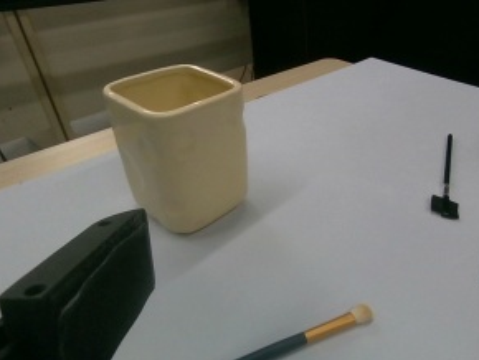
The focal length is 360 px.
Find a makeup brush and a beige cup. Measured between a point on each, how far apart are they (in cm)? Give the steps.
Makeup brush: at (359, 316), depth ≈ 23.2 cm
Beige cup: at (195, 175), depth ≈ 26.2 cm
Gap across the image ≈ 14.6 cm
Depth gap = 26.2 - 23.2 = 3.0 cm
Total distance = √(gap across the image² + depth gap²) = √(14.6² + 3.0²) = 14.9 cm
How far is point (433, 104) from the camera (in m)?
0.513
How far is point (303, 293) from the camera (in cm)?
25.3
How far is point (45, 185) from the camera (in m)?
0.347
